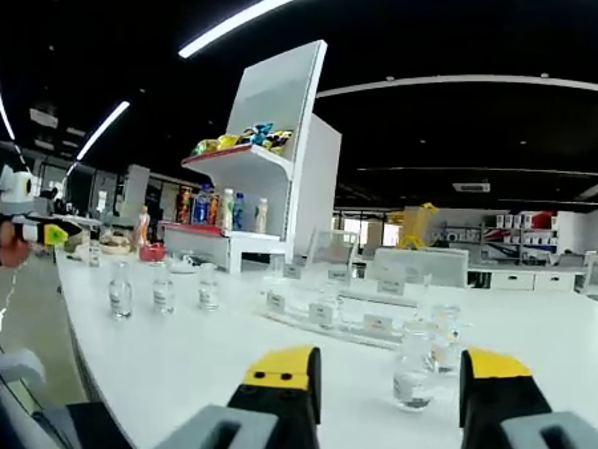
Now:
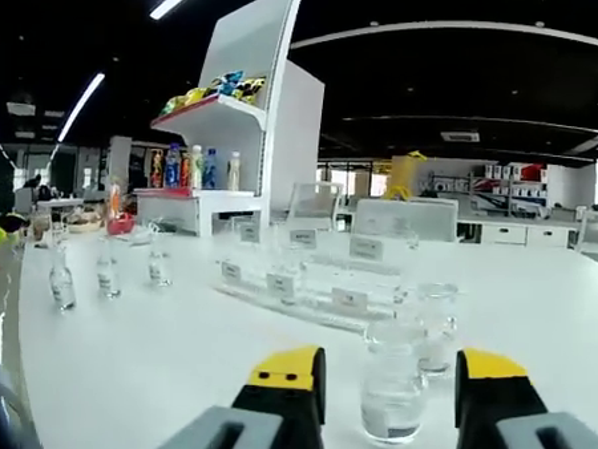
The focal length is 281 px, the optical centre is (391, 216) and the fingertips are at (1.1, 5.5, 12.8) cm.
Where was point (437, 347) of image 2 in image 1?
[444, 353]
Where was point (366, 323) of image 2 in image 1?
[393, 342]
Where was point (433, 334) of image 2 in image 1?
[442, 341]
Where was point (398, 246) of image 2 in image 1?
[415, 284]
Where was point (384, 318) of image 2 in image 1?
[405, 338]
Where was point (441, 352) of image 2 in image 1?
[447, 357]
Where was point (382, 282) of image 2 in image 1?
[403, 311]
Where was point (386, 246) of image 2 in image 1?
[406, 285]
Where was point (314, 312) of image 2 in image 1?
[349, 335]
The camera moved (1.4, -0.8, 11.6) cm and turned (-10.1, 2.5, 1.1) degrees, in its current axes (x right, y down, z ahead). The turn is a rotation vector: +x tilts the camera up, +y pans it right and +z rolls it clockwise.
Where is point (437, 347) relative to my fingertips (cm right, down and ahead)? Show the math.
In image 1: (444, 353)
Lens distortion: too large to triangulate
Estimated depth ≈ 23.6 cm
Right of the camera ≈ 4.3 cm
Down from the camera ≈ 12.1 cm
Offset = (right, down, depth) − fingertips = (4.3, 12.1, 23.6) − (1.1, 5.5, 12.8) = (3.2, 6.6, 10.8) cm
Between the fingers? no
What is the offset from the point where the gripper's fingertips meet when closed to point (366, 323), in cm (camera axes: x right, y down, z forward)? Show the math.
In image 1: (393, 342)
Lens distortion: too large to triangulate
Estimated depth ≈ 33.7 cm
Right of the camera ≈ -3.2 cm
Down from the camera ≈ 13.6 cm
Offset = (right, down, depth) − fingertips = (-3.2, 13.6, 33.7) − (1.1, 5.5, 12.8) = (-4.3, 8.1, 20.9) cm
Between the fingers? no
